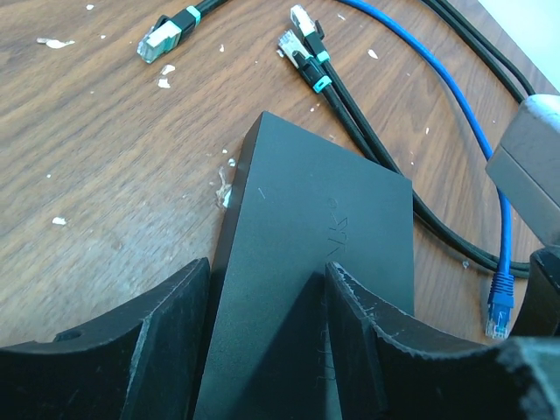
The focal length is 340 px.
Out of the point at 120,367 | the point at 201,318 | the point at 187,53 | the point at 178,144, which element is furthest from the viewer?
the point at 187,53

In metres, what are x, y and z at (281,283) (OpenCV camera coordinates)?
(-0.002, 0.029, 0.141)

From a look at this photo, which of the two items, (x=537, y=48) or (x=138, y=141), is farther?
(x=537, y=48)

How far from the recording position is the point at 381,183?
190 millimetres

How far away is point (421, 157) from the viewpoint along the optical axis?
26.0 cm

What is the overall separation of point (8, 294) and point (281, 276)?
99 millimetres

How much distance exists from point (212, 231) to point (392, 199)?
3.93 inches

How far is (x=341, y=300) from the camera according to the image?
0.334 feet

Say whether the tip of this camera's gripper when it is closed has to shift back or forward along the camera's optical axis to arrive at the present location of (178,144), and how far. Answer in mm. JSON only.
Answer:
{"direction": "forward", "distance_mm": 22}

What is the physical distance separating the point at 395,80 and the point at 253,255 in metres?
0.216

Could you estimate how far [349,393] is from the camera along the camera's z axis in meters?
0.090

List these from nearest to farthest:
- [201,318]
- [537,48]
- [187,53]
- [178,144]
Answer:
1. [201,318]
2. [178,144]
3. [187,53]
4. [537,48]

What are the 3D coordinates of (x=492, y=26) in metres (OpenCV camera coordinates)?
(0.261, -0.235, 0.425)

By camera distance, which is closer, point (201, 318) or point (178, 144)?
point (201, 318)

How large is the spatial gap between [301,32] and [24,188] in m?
0.189

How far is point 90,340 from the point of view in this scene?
0.220ft

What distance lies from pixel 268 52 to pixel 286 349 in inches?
7.18

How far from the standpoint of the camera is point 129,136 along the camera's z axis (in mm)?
160

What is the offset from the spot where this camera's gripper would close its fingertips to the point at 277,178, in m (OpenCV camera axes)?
(0.005, -0.040, 0.010)

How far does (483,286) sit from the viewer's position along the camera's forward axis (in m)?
0.242

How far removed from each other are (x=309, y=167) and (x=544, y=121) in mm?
102

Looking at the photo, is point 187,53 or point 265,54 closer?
point 187,53

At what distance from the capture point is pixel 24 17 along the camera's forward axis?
0.156 meters

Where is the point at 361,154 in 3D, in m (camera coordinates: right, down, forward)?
(0.051, -0.039, 0.228)

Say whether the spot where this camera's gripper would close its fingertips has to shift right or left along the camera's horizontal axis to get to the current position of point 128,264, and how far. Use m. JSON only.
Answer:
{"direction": "left", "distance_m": 0.057}

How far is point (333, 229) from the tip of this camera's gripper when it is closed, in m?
0.038

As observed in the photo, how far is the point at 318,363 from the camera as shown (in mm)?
138
